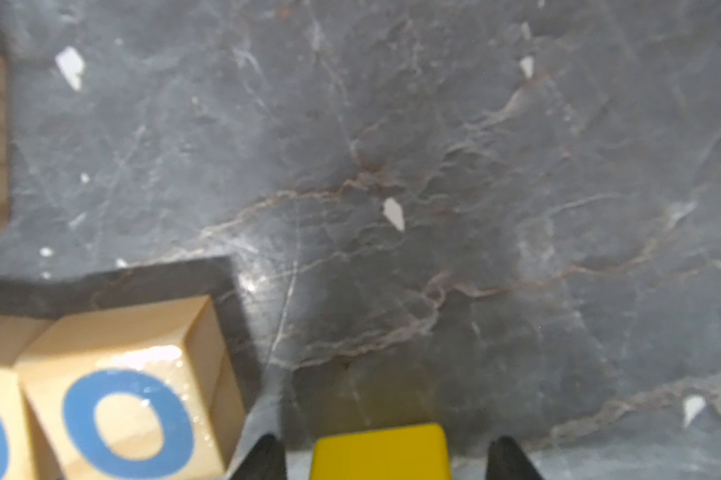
Q: Please tell me the depth of the plain wooden block at (127, 376) as seen from the camera. Give it in cm. No need to be exact.
A: Close to 8 cm.
Q: Please give the horizontal and the vertical move that line up the jaws with the plain wooden block at (127, 376). Give it in cm. No need to be exact.
A: Roughly 5 cm left and 3 cm up.
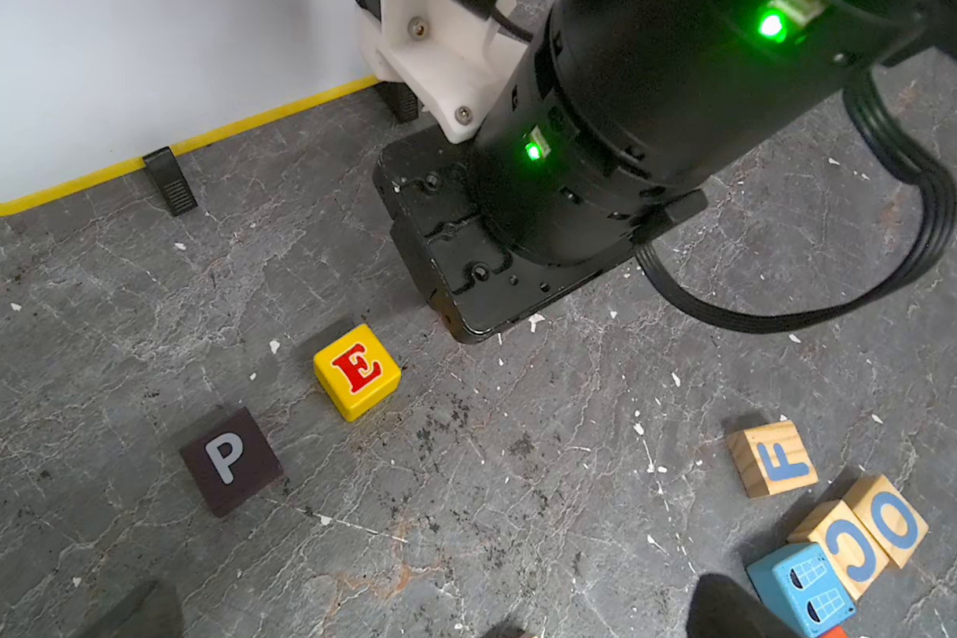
Q: Please tell me the depth of the whiteboard at (66, 18) as seen from the camera. Give it in cm. No need to be exact.
A: Close to 21 cm.
Q: Please give the horizontal and the vertical move that line up the jaws with the whiteboard at (66, 18). Give it in cm. No need to be exact.
A: Roughly 15 cm left and 9 cm up.
